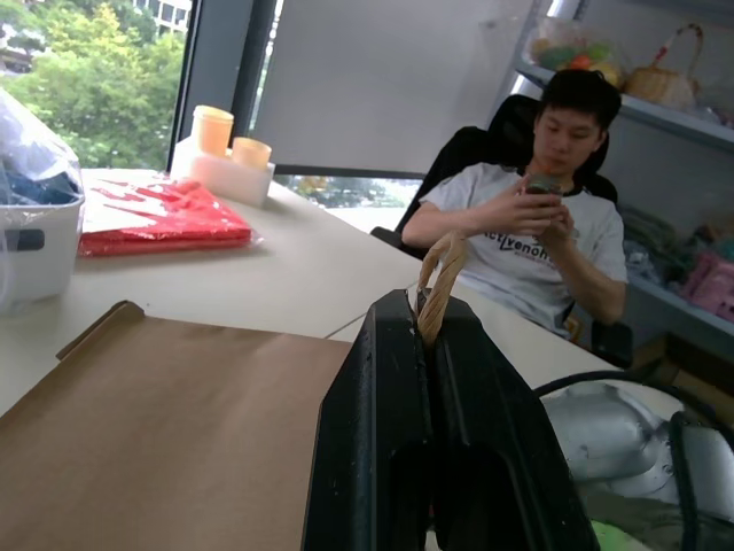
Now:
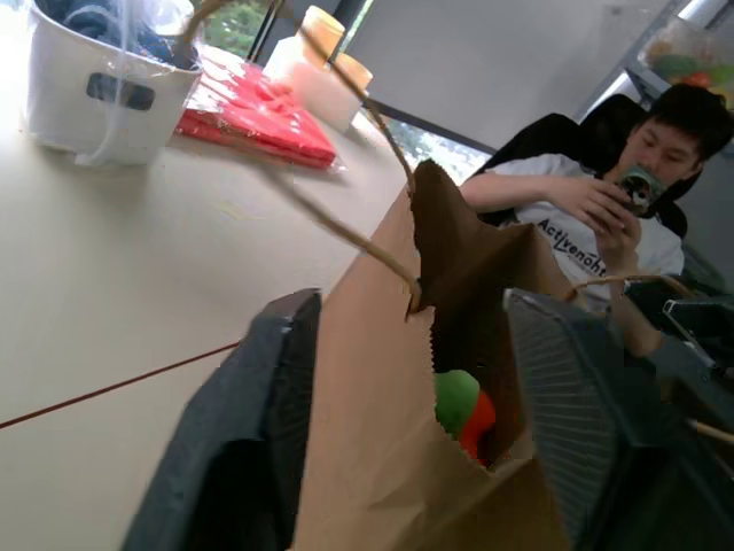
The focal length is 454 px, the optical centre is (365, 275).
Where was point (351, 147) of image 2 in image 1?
[269, 217]
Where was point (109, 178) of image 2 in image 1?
[21, 318]
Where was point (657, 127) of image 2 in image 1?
[555, 113]
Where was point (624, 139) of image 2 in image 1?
[531, 131]
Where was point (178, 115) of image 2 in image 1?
[74, 243]
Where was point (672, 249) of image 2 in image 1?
[608, 214]
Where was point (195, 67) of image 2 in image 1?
[75, 198]
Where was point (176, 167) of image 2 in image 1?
[90, 288]
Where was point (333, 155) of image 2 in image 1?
[248, 231]
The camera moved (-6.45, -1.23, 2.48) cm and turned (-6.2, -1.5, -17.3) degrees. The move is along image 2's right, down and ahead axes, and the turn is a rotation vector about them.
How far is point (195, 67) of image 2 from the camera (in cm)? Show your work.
Same point in image 1: (75, 198)
Lens distortion: small
With the camera's turn undone = (75, 198) rotated by (6.2, 1.5, 17.3) degrees = (125, 65)
Shift in x = 125 - 195 = -70 px
Pixels from centre = 125 - 365 = -240 px
Depth = (focal length * move right - pixels from centre * move ahead) / shift = (454 * (-6.45) - (-240) * 2.48) / (-70) = (-2928.3 - (-595.2)) / (-70) = -2333.1 / (-70) = 33.3 cm
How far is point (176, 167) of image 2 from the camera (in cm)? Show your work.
Same point in image 1: (90, 288)
Lens distortion: small
With the camera's turn undone = (90, 288) rotated by (6.2, 1.5, 17.3) degrees = (118, 159)
Shift in x = 118 - 176 = -58 px
Pixels from centre = 118 - 365 = -247 px
Depth = (focal length * move right - pixels from centre * move ahead) / shift = (454 * (-6.45) - (-247) * 2.48) / (-58) = (-2928.3 - (-612.56)) / (-58) = -2315.74 / (-58) = 39.9 cm
